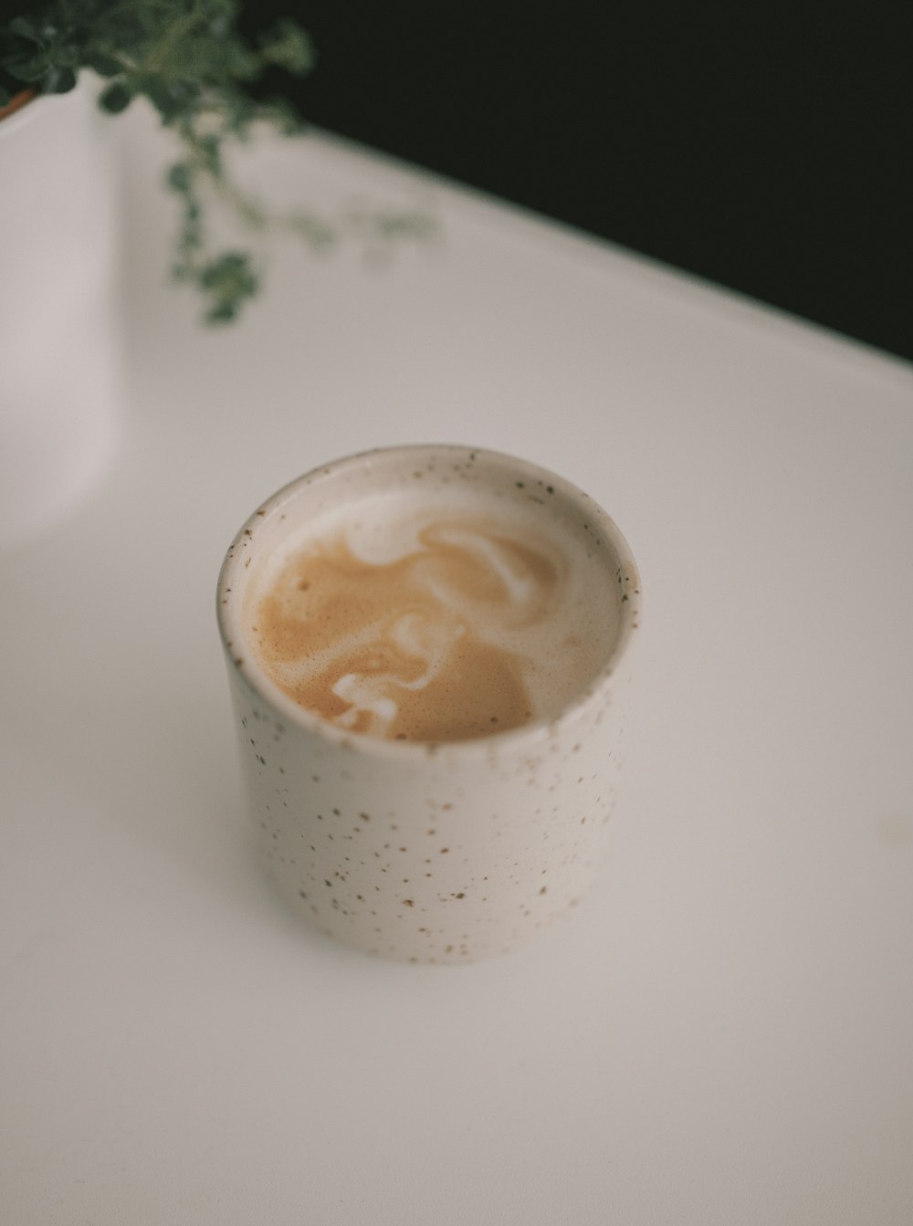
Question: What's the spatial distance between the cup rim @ (x=422, y=748) and the speckled ceramic mug @ (x=430, y=798)?
Answer: 0.4 inches

Question: Find the depth of the speckled ceramic mug.
Answer: 12.8 inches

Question: In this image, which is closer: the point at (x=100, y=728) or the cup rim?
Answer: The cup rim

Question: What depth would a depth sensor at the camera report for the point at (x=855, y=778)?
Answer: 16.3 inches

Question: Tell me the distance from the viewpoint to the point at (x=75, y=187).
Answer: 16.3 inches

Question: How far is the point at (x=476, y=916) from me, looking through this camera?
Answer: 14.0 inches

